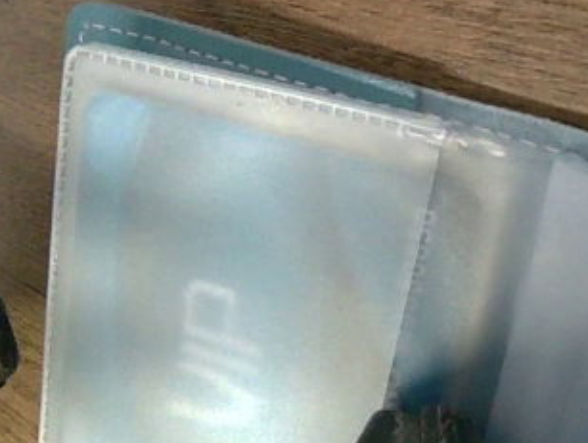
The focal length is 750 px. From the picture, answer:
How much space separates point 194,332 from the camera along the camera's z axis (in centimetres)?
10.8

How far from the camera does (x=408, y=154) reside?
0.085 metres

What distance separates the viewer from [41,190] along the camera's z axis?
0.142 meters

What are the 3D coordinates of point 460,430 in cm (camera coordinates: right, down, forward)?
(1.9, 2.3, 8.3)

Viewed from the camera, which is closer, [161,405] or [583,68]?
[583,68]

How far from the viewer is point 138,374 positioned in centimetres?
11.5

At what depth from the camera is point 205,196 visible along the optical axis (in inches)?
4.03

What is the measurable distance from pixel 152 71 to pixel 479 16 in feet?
0.148

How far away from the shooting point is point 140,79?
0.347 ft

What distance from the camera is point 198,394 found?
110 mm

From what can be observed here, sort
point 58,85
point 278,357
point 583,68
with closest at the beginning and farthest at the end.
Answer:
point 583,68 → point 278,357 → point 58,85

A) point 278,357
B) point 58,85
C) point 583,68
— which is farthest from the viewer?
point 58,85

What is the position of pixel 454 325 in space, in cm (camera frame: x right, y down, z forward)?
(1.9, 1.2, 8.5)

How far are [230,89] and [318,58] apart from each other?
0.042 feet

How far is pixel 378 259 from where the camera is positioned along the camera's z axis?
0.090m

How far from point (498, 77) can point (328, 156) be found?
0.023 meters

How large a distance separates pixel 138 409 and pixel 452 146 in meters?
0.064

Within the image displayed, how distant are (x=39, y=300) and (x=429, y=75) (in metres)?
0.091

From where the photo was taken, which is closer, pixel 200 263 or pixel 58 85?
pixel 200 263

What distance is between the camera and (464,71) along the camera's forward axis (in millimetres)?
88

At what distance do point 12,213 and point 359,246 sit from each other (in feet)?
0.274

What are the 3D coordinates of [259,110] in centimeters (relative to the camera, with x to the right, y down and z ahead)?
(-0.4, -1.4, 9.5)
